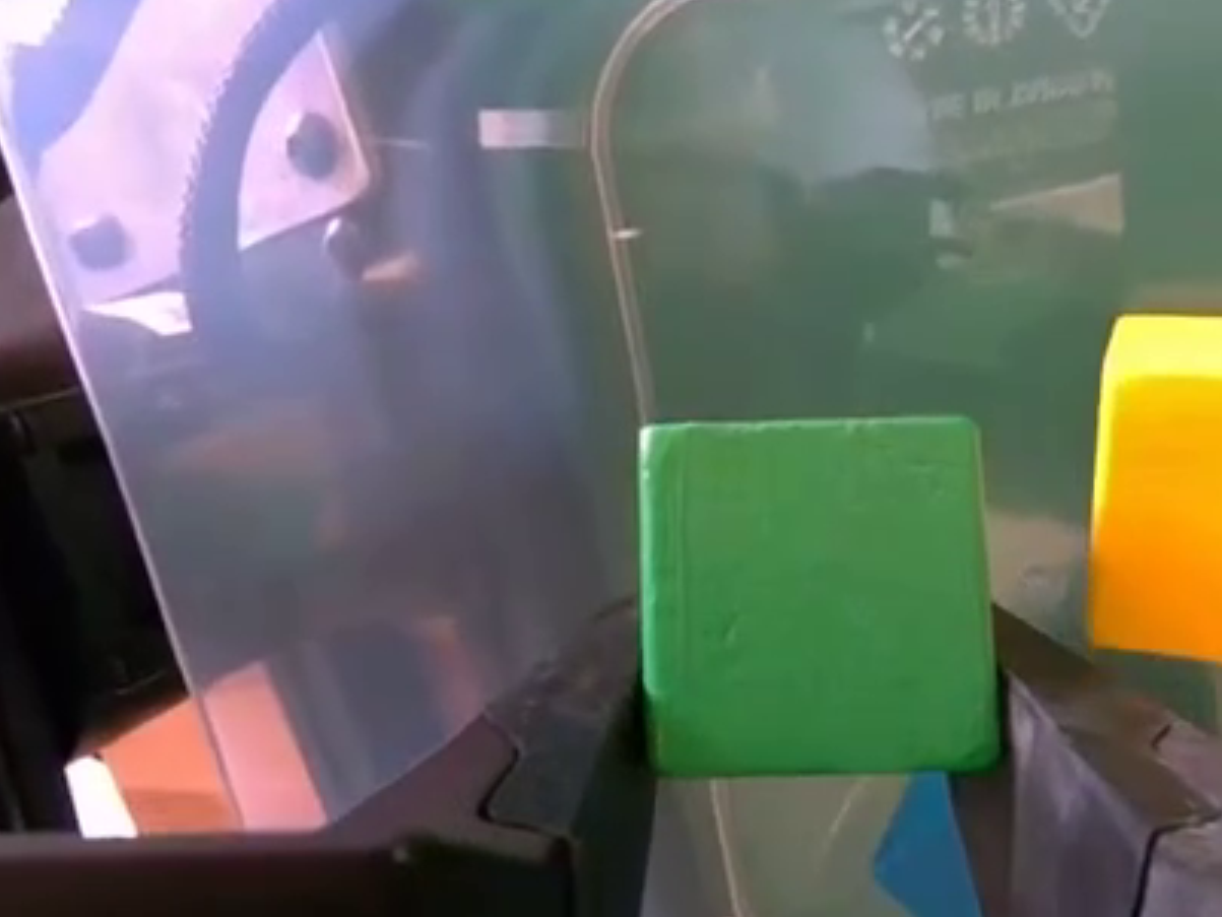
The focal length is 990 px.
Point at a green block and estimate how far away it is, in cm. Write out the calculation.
Position in the image: (815, 562)
Edge pixels: (813, 421), (822, 771)
Size in pixels = sqrt((822 - 813)**2 + (771 - 421)**2) = 350 px
True size ~ 2.9 cm
Distance from the camera = focal length * true size / size in pixels = 990 * 2.9 / 350 = 8.2 cm
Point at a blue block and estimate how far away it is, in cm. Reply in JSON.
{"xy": [924, 875], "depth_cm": 10.9}
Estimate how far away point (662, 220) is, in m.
0.148
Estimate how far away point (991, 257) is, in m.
0.130
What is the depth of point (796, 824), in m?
0.173
